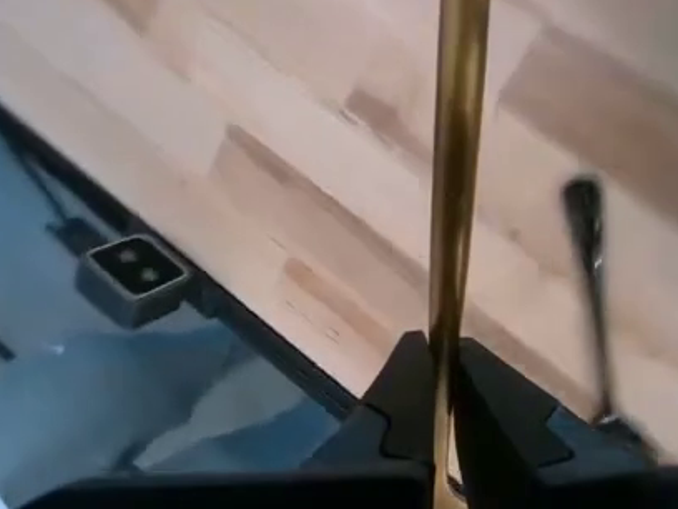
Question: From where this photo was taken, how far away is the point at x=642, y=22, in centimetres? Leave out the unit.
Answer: 21

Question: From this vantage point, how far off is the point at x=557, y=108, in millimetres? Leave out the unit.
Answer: 231

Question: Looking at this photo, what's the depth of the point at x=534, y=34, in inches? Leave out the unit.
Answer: 9

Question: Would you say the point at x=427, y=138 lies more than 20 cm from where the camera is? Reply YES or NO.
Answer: YES

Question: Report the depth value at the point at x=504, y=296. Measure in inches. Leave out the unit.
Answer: 10

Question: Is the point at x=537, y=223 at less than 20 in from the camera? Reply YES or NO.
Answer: YES

